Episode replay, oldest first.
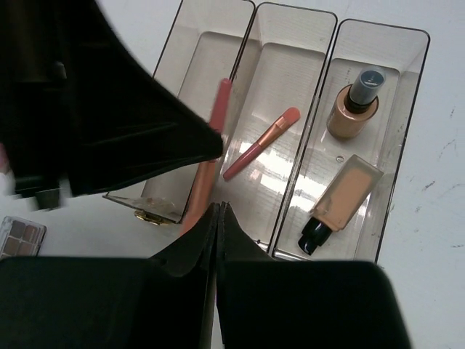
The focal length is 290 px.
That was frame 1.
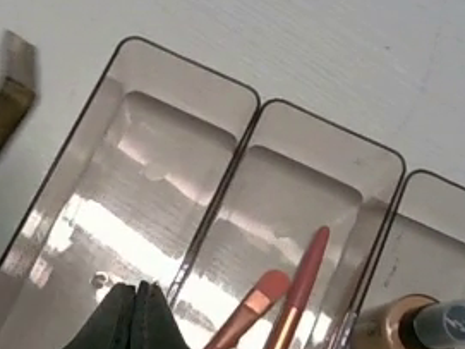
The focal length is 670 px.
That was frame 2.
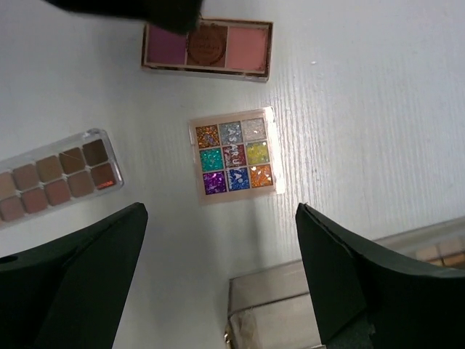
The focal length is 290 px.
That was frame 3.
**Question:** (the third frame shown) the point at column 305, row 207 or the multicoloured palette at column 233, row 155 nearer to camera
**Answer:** The point at column 305, row 207.

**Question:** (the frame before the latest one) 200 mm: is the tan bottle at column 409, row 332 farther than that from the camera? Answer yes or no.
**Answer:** yes

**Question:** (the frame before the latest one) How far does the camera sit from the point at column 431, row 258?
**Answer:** It's about 395 mm away.

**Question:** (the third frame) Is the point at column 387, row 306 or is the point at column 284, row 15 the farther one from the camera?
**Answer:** It's the point at column 284, row 15.

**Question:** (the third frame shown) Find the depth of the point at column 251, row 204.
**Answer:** Its depth is about 240 mm.

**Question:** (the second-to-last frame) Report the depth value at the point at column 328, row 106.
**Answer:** Close to 417 mm.

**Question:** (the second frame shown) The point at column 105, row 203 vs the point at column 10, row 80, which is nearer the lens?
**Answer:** The nearer one is the point at column 10, row 80.

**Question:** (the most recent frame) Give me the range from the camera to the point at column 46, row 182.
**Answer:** Close to 236 mm.

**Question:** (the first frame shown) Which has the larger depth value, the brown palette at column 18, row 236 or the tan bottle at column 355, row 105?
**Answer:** Farther: the brown palette

